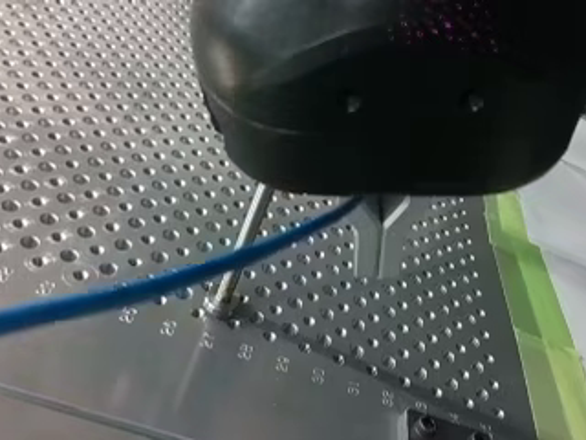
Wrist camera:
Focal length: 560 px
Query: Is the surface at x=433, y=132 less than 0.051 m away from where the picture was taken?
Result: No
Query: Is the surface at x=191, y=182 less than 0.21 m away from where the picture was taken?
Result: No
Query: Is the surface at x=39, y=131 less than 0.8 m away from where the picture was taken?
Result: Yes
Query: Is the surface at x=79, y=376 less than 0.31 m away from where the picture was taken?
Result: Yes
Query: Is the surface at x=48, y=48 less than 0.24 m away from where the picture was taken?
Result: No
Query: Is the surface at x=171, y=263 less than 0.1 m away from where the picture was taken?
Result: No
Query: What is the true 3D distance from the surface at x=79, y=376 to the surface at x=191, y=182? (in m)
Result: 0.160 m or so.
